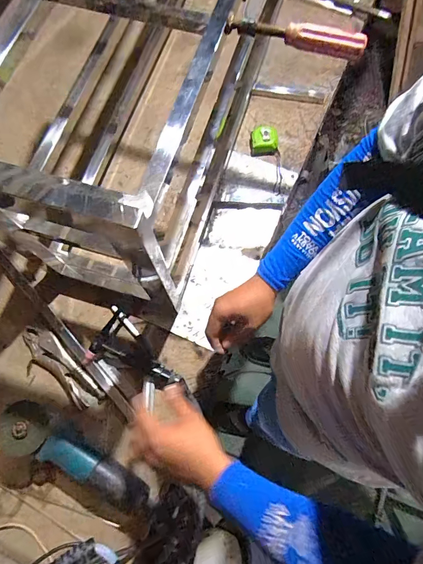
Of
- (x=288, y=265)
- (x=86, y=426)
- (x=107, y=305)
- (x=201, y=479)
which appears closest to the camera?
(x=201, y=479)

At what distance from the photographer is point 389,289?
0.872ft

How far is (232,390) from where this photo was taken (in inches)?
54.91

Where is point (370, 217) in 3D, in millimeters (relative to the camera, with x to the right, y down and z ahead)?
(162, -65, 348)

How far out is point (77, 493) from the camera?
2.068 ft

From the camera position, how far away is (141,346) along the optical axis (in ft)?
2.31

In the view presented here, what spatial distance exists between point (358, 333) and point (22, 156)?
3.148 ft

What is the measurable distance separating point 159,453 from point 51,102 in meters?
0.94

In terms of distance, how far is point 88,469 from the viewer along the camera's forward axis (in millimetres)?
593

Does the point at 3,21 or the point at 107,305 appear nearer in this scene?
the point at 107,305

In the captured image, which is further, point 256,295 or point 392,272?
point 256,295

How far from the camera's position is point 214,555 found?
42.19 inches

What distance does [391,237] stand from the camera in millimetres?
283

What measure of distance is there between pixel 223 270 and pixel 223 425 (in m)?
0.84

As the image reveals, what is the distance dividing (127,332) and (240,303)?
291mm

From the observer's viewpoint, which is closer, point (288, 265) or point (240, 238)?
point (288, 265)

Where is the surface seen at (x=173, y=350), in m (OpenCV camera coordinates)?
(-0.079, 0.140, 0.702)

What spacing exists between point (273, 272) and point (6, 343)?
1.914 feet

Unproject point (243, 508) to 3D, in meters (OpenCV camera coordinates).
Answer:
(0.038, 0.268, 0.407)

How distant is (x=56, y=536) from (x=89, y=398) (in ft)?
0.74

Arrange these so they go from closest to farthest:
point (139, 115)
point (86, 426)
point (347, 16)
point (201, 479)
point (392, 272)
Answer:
point (392, 272) → point (201, 479) → point (86, 426) → point (139, 115) → point (347, 16)

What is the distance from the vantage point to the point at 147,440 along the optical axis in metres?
0.45

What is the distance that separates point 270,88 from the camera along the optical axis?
0.91 metres
